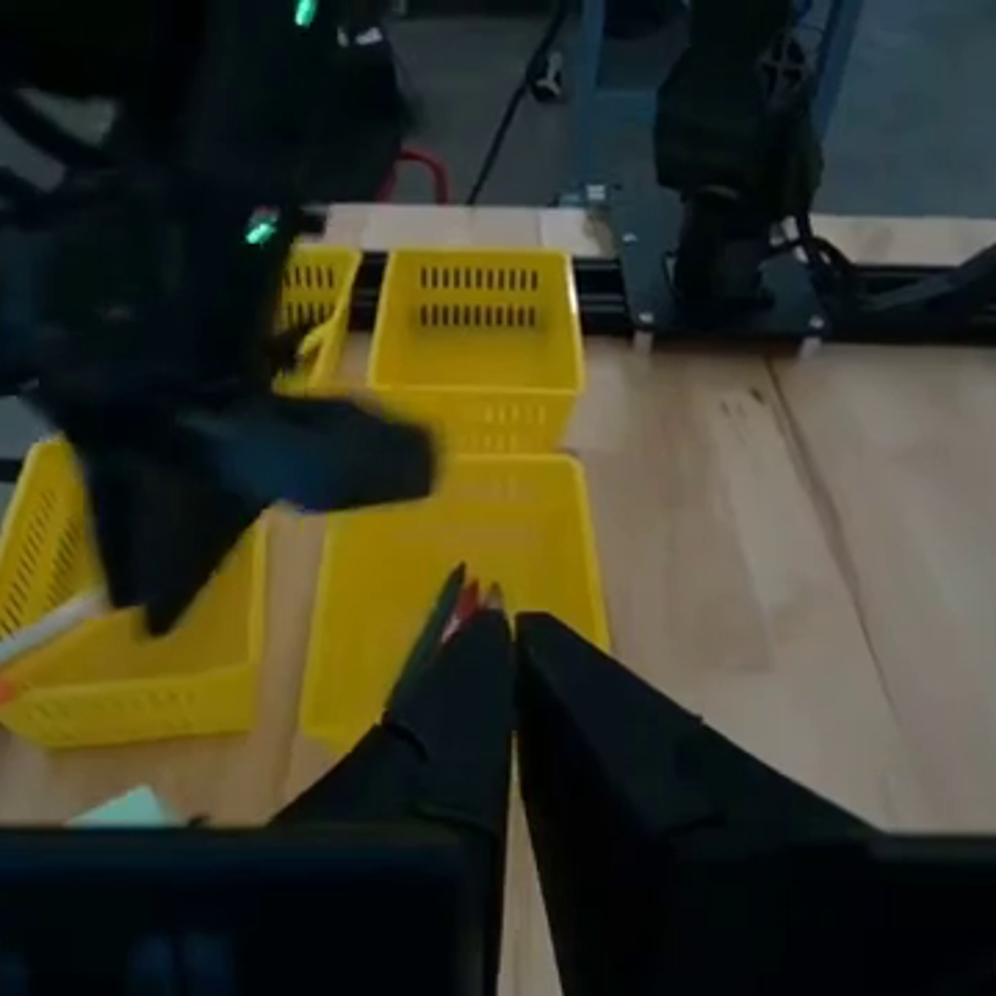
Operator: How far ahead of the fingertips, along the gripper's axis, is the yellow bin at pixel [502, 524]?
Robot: approx. 12.1 in
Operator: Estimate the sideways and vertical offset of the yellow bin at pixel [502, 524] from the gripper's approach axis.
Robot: right by 0.7 in and down by 4.0 in
